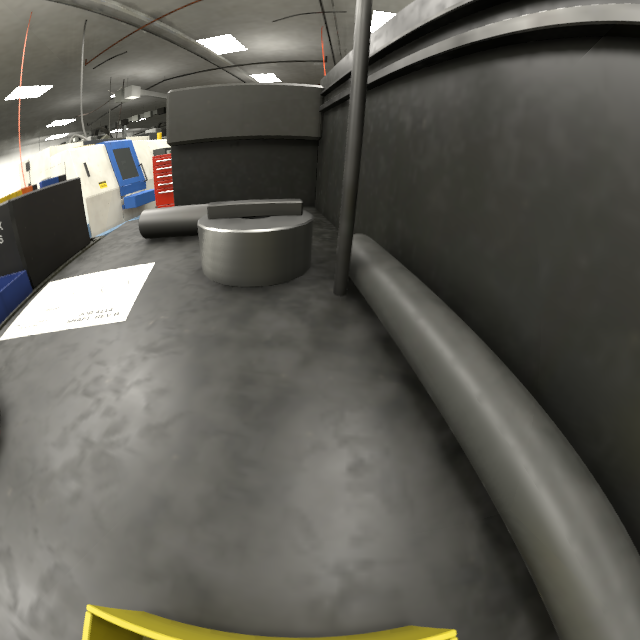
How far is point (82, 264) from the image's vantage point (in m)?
0.491

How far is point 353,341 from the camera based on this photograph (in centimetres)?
32.0

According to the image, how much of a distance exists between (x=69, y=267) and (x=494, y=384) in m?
0.808

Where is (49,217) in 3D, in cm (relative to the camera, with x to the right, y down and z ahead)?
(-74.1, -28.1, 47.9)

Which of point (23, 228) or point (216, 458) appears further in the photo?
point (23, 228)

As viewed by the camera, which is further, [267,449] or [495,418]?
[267,449]

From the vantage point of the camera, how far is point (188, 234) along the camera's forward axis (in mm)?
617

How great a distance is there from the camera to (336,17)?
3039 mm

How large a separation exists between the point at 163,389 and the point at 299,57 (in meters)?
8.874

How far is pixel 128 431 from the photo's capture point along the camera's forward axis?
0.190 meters

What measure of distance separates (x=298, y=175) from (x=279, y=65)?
8.836 metres

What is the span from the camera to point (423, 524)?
148 millimetres

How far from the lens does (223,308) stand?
362mm

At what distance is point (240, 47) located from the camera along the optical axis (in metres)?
4.354

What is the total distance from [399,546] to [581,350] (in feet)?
0.624

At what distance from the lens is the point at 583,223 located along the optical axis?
0.433ft

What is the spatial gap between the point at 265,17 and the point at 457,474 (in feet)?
21.562

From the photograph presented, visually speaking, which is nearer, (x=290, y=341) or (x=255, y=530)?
(x=255, y=530)

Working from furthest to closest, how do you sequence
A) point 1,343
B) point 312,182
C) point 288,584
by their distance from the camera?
point 312,182
point 1,343
point 288,584

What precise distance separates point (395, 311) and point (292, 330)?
0.399 feet

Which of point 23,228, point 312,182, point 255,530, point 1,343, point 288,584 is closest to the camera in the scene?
point 288,584

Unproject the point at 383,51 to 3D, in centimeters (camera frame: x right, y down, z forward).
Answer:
(10.9, -46.1, 31.7)

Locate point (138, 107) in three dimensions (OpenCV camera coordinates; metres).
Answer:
(-8.349, -9.775, 8.389)
